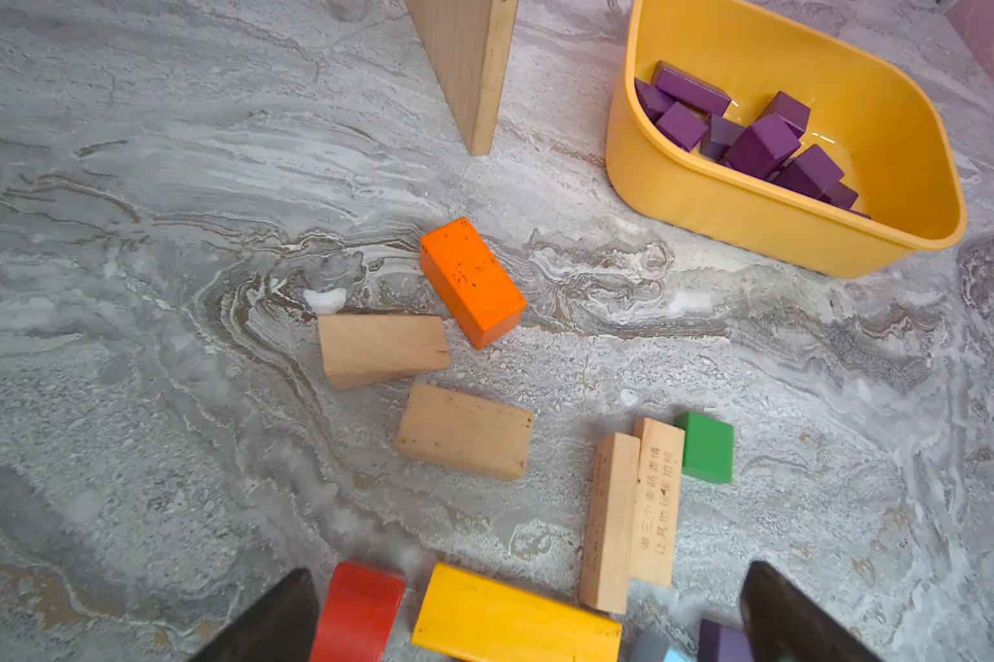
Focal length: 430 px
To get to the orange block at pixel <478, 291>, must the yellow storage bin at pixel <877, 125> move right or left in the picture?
Left
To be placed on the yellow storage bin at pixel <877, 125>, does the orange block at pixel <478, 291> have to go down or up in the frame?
Up
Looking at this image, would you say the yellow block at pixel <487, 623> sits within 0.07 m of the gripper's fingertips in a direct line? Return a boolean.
False
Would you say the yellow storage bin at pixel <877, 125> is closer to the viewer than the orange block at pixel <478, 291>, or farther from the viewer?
Farther
